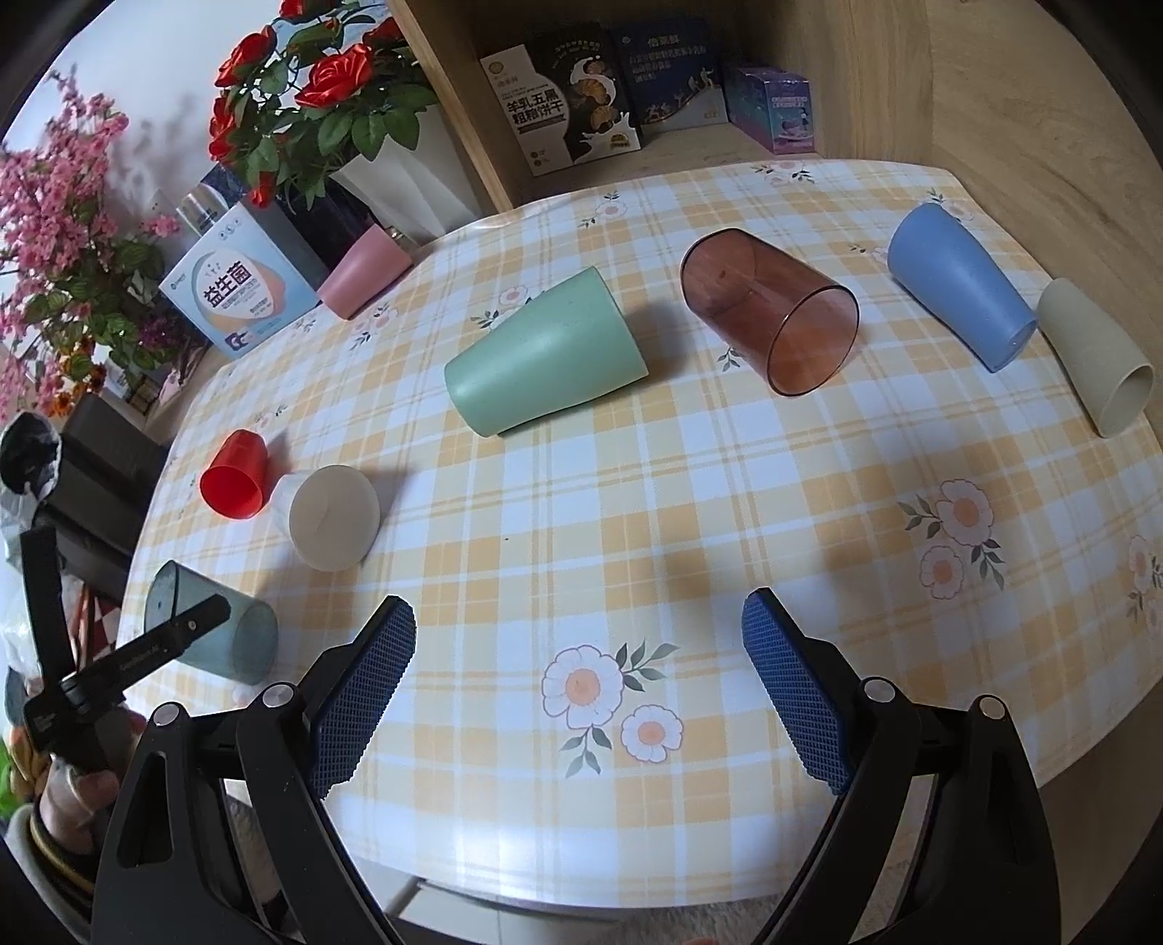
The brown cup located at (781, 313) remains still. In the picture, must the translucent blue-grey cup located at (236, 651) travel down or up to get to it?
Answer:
up
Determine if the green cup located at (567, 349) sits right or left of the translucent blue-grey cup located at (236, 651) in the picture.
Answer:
right
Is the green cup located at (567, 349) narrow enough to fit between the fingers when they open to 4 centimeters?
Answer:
no
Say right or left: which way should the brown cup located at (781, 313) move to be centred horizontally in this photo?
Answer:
left
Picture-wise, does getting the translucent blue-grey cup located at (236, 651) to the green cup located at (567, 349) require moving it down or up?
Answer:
up
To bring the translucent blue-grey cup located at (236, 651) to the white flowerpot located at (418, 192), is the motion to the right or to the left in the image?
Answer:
right
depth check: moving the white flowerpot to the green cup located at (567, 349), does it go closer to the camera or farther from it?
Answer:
closer
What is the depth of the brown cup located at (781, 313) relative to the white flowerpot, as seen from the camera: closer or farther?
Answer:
closer
